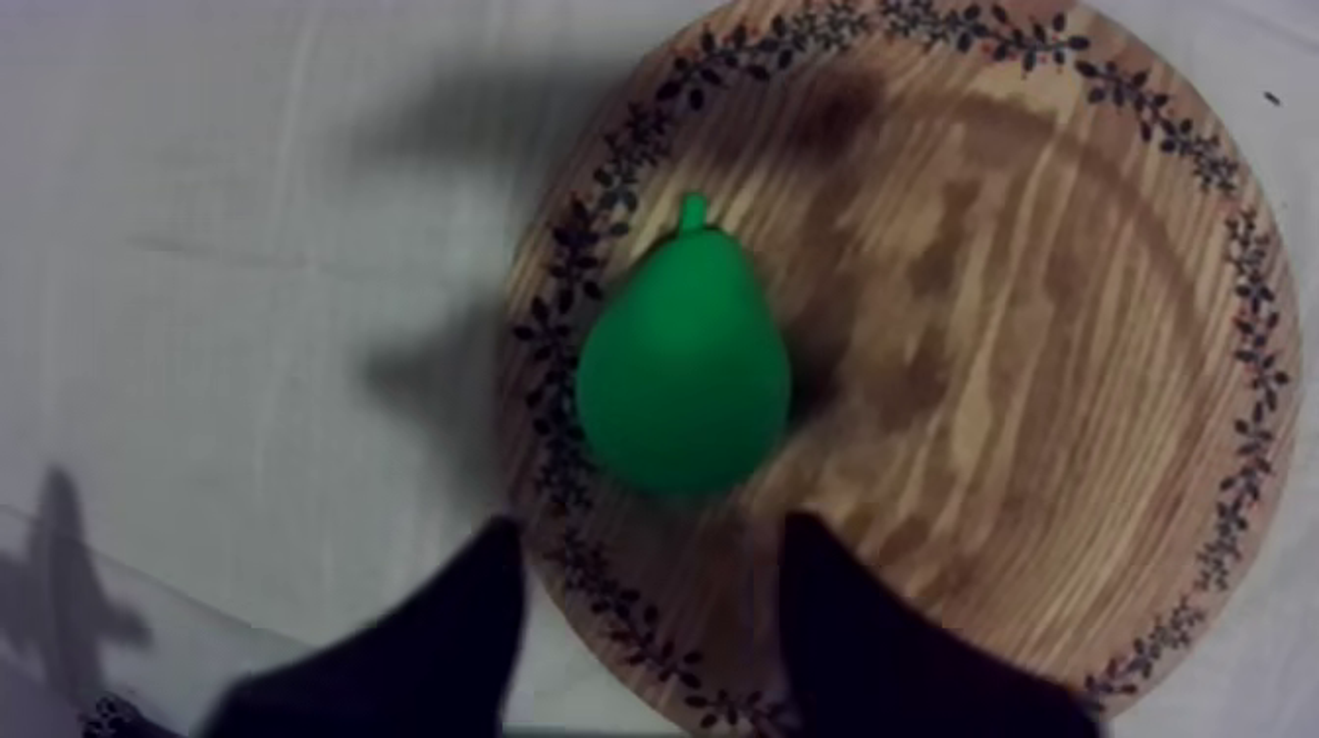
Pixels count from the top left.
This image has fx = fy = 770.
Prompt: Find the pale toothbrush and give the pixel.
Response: Not in this picture.

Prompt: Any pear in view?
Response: Yes.

